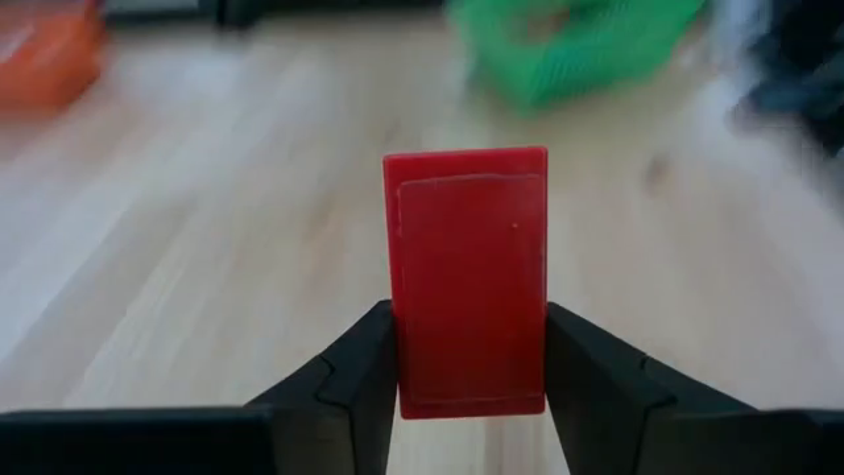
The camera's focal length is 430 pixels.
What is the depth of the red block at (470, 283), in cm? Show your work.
Physical size: about 5.9 cm
Opposite edges: (465, 150), (476, 414)
Size in the image = sqrt((476 - 465)^2 + (414 - 150)^2) = 264 px
Distance from the camera = focal length * physical size / size in the image = 430 * 5.9 / 264 = 9.6 cm
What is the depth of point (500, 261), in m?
0.09
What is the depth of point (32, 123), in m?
0.37
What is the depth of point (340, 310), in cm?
20.8
